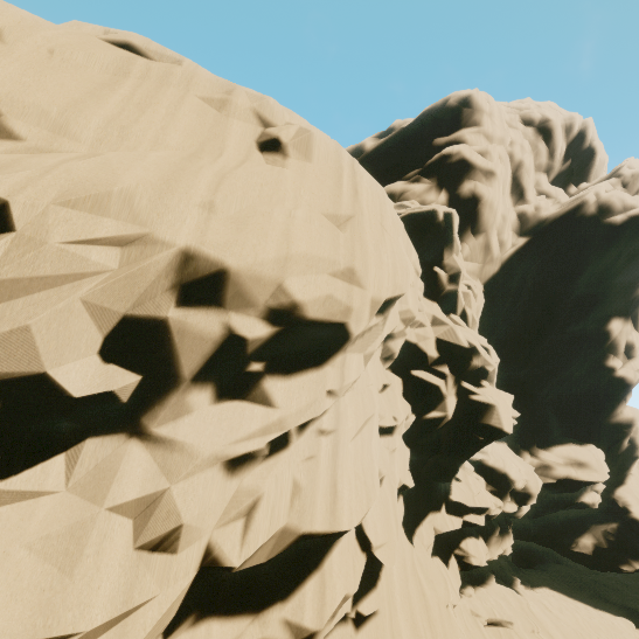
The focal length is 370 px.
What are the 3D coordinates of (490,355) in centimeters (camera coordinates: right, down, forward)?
(747, 154, 1624)

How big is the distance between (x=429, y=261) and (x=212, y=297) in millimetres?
13405

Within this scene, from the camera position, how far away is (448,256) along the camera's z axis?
17017 millimetres

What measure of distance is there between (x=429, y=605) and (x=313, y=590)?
7.05 meters

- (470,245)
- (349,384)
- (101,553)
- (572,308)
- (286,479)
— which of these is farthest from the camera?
(572,308)

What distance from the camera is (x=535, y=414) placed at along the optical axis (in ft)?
93.2

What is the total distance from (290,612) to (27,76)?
10.6 meters

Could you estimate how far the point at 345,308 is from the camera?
6946 millimetres

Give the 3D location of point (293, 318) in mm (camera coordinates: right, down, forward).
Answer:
(-437, -39, 6532)

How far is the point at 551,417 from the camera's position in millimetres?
28508

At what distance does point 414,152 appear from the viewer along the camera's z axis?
24685 millimetres

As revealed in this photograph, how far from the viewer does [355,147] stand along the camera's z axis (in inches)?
1076

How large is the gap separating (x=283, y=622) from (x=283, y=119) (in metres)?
11.0

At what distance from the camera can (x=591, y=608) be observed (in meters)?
27.7

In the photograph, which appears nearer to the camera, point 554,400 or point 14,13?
point 14,13

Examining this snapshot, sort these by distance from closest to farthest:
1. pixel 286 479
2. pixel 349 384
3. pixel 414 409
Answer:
pixel 286 479, pixel 349 384, pixel 414 409

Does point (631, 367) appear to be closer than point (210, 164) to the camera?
No

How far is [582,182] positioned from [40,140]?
38.1 meters

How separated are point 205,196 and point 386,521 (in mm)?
8948

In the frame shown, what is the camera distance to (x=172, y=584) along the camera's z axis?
532 cm

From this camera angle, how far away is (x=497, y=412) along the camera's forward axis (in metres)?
14.4

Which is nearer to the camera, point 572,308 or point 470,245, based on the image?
point 470,245

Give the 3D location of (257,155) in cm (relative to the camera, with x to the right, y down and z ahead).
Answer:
(-148, -395, 882)
